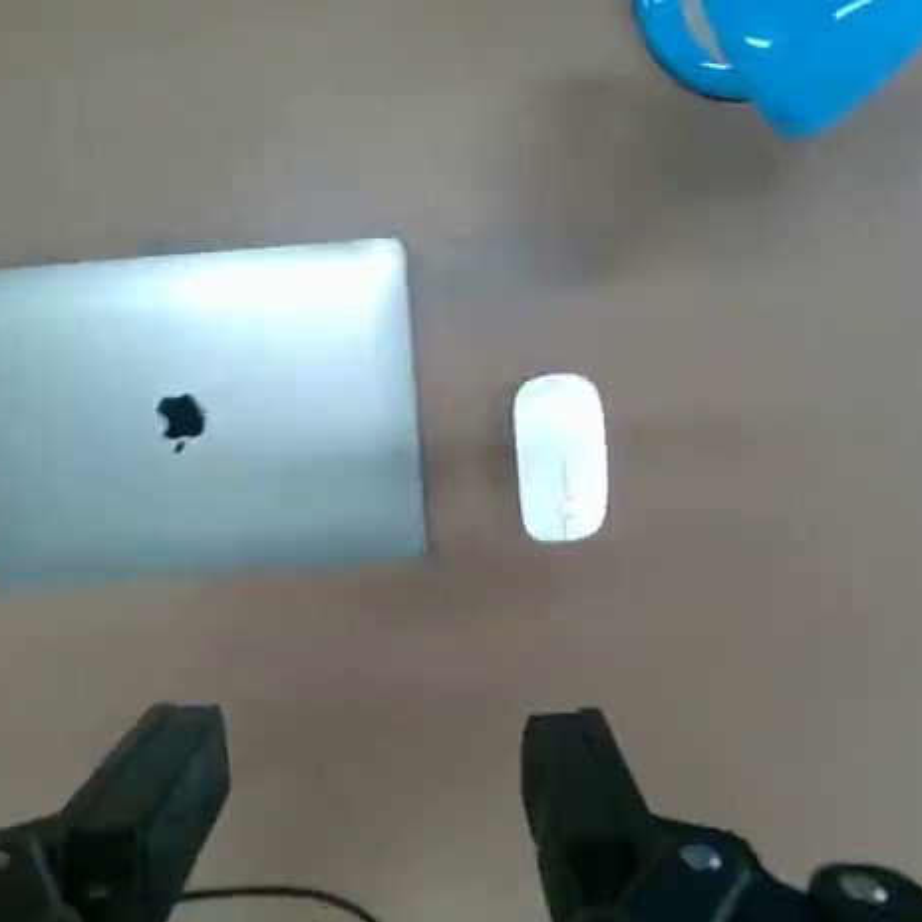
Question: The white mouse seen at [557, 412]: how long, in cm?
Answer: 11.3 cm

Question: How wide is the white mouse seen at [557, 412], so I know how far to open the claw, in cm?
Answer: 5.8 cm

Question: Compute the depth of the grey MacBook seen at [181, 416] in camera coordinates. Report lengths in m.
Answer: 0.501 m

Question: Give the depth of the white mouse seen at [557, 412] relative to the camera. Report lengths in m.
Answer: 0.502 m

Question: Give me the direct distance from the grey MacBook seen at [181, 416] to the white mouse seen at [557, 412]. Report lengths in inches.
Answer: 9.6 in

